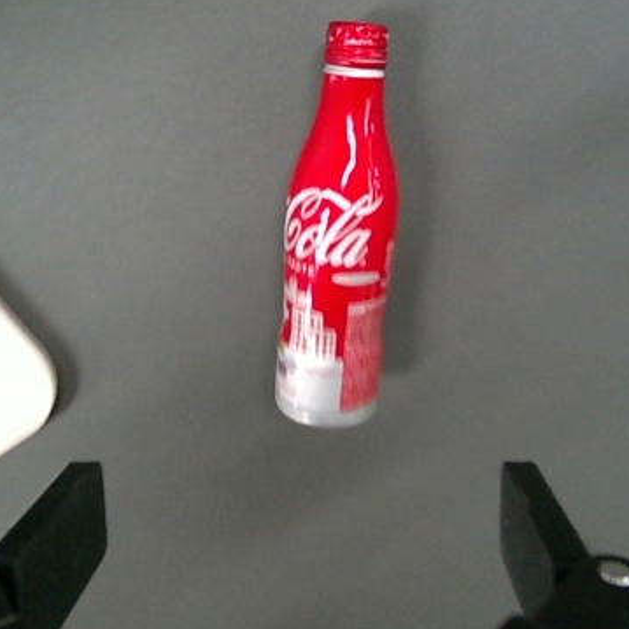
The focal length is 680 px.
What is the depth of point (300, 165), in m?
0.29
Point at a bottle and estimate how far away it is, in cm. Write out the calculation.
Position in the image: (342, 202)
Opposite edges: (319, 424), (360, 23)
Size in pixels = √((360 − 319)² + (424 − 23)²) = 403 px
Physical size ≈ 17.6 cm
Depth = focal length × physical size / size in pixels = 680 × 17.6 / 403 = 29.7 cm
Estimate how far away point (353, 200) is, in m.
0.28
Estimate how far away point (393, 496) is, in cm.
38.6
